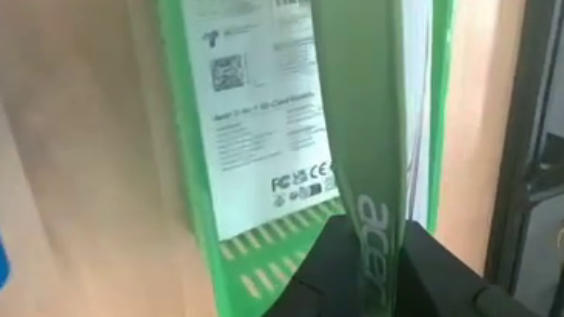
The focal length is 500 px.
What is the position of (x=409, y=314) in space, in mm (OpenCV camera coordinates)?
(19, 23, 72)

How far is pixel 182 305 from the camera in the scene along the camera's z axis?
0.253 metres

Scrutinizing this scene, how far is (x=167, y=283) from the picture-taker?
24.4 cm

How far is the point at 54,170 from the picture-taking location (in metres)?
0.198

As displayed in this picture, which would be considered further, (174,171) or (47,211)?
(174,171)

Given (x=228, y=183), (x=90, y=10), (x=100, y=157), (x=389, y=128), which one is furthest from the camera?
(x=228, y=183)

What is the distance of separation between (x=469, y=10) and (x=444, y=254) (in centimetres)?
23.5

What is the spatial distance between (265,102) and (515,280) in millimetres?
290

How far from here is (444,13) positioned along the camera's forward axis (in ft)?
0.658

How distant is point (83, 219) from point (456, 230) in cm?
25.4

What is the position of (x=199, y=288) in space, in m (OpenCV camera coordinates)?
(-0.041, 0.065, 0.254)

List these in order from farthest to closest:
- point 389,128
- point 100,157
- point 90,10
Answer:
1. point 100,157
2. point 90,10
3. point 389,128

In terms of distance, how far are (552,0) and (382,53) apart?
11.03 inches

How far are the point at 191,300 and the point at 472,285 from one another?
0.204 meters

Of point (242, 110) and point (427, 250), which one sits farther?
point (242, 110)

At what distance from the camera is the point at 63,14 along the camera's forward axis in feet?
0.591

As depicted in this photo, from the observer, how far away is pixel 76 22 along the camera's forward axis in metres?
0.183

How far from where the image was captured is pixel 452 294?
0.069 metres

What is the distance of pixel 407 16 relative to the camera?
0.074 m

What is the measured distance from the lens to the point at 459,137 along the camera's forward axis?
1.040 ft

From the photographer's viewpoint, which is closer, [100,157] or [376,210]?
[376,210]

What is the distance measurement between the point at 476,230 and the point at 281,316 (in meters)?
0.341

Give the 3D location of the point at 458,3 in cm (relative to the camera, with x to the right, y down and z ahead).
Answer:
(9.9, -8.7, 27.4)
